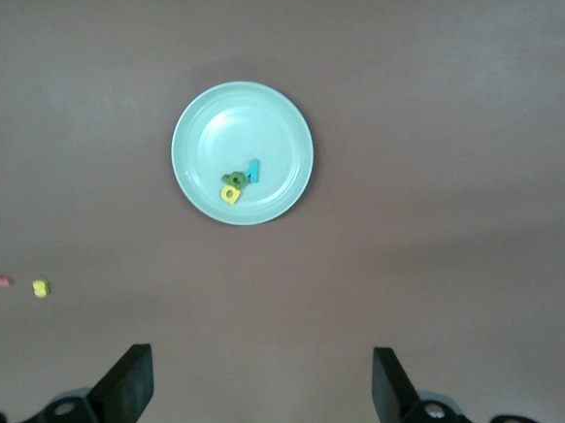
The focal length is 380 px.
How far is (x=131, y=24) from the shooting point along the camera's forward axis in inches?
20.50

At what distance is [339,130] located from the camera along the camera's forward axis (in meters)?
0.537

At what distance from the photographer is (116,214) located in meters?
0.580

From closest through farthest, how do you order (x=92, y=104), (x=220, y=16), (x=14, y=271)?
(x=220, y=16), (x=92, y=104), (x=14, y=271)

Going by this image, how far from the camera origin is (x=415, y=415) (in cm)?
10.1

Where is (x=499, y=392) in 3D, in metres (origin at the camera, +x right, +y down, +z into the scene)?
(0.366, 0.306, 0.614)

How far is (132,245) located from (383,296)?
1.320 ft

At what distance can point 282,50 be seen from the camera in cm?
51.9

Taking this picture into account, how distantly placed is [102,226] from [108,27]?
286 millimetres

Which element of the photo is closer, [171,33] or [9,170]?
[171,33]

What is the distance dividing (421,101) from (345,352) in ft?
1.339

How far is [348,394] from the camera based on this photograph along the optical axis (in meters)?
0.628

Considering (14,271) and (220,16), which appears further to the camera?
(14,271)

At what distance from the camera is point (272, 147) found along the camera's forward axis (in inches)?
21.34

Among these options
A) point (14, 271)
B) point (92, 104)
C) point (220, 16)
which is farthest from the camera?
point (14, 271)

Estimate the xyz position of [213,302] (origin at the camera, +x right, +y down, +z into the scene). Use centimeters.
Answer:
(-11.1, 14.6, 60.3)

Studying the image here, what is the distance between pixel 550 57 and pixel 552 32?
32 millimetres

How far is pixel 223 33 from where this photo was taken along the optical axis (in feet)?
1.697

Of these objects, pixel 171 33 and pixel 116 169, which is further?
pixel 116 169

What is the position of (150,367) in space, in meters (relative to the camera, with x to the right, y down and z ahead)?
(-0.054, 0.064, 0.154)

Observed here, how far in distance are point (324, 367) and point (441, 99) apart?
0.455 m

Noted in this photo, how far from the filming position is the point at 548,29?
1.638 ft

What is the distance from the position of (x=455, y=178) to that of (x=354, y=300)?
24.0 centimetres
